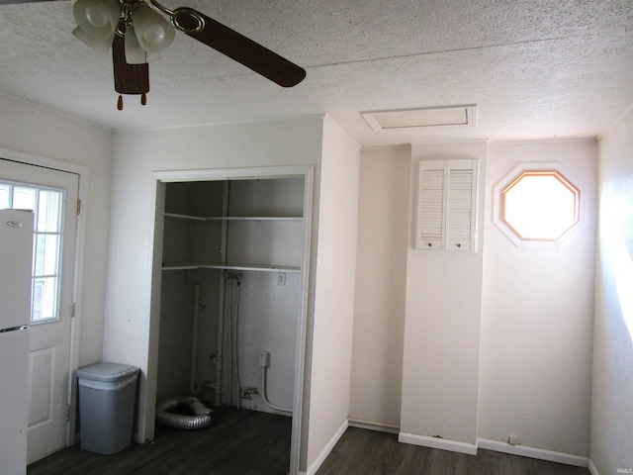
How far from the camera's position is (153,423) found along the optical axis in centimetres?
340

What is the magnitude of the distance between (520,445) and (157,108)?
3697 mm

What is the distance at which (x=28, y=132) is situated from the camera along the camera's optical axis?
9.46 ft

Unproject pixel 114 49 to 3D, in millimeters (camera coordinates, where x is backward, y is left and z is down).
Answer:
(-1472, 687, -636)

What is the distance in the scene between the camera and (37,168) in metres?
2.93

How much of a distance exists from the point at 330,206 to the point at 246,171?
65cm

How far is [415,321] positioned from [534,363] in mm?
960

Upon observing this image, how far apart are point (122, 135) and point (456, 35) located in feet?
9.09

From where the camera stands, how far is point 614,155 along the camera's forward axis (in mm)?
2879

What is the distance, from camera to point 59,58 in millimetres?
2182

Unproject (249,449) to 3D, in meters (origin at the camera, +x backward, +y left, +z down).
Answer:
(-3.30, 0.51, 1.61)

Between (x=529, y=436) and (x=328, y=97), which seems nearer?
(x=328, y=97)

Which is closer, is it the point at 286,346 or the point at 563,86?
the point at 563,86

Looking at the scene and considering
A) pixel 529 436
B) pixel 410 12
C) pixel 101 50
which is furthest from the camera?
pixel 529 436

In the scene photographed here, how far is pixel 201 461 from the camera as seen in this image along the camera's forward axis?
3.09m

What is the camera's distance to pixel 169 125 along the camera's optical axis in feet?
10.9

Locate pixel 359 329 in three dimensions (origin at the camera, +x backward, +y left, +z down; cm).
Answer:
(-387, -38, 82)

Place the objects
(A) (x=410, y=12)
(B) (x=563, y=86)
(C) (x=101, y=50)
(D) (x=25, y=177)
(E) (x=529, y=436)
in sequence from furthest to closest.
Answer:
(E) (x=529, y=436) > (D) (x=25, y=177) > (B) (x=563, y=86) > (A) (x=410, y=12) > (C) (x=101, y=50)

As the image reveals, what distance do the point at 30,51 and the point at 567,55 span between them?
251 cm

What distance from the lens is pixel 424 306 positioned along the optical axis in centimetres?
355

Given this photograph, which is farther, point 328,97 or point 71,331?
point 71,331

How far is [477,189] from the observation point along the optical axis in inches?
135

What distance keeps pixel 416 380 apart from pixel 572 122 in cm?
224
